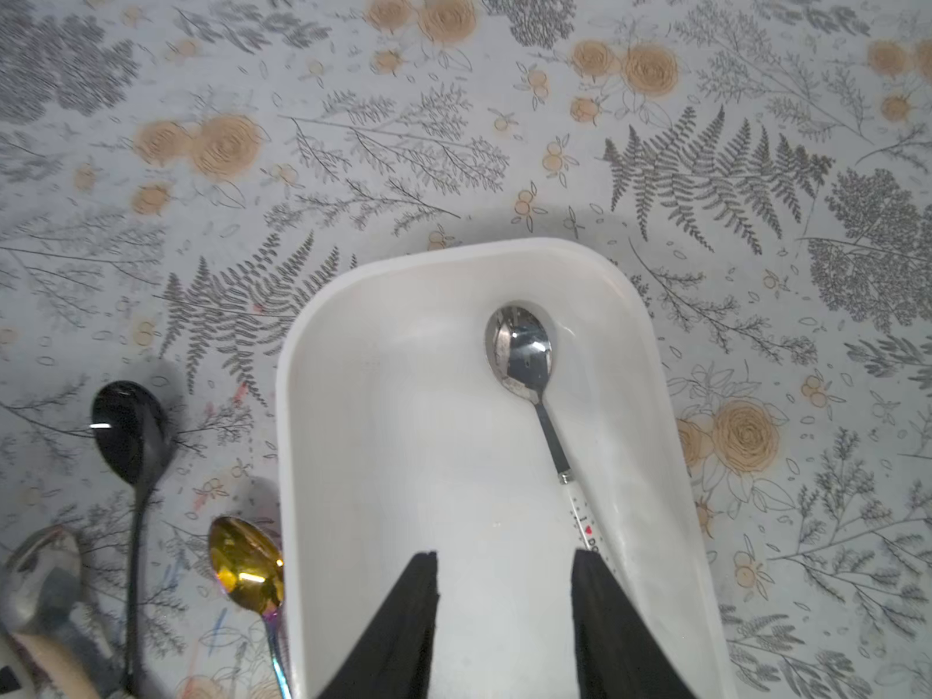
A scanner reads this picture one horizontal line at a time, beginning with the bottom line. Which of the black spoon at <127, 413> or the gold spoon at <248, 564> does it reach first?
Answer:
The gold spoon.
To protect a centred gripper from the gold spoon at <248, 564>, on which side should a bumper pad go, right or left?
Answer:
Left.
